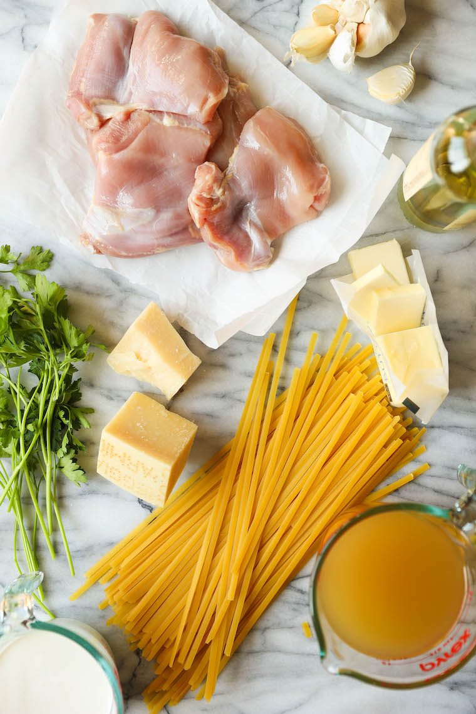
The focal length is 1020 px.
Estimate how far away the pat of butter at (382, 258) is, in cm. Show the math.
Opposite edges: (349, 261), (405, 261)
True span: about 4.1 cm
Span in the image = 405 - 349 = 56 px
Distance = focal length * true span / span in the image = 1020 * 4.1 / 56 = 74.7 cm
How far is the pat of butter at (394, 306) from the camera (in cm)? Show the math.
Opposite edges: (370, 309), (424, 309)
True span: about 3.9 cm
Span in the image = 424 - 370 = 54 px
Distance = focal length * true span / span in the image = 1020 * 3.9 / 54 = 73.7 cm
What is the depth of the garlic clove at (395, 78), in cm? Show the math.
Opposite edges: (367, 79), (417, 45)
True span: about 4.5 cm
Span in the image = sqrt((417 - 367)^2 + (79 - 45)^2) = 60 px
Distance = focal length * true span / span in the image = 1020 * 4.5 / 60 = 76.5 cm
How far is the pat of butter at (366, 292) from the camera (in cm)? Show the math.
Opposite edges: (387, 270), (351, 312)
True span: about 4.0 cm
Span in the image = sqrt((387 - 351)^2 + (312 - 270)^2) = 55 px
Distance = focal length * true span / span in the image = 1020 * 4.0 / 55 = 74.2 cm
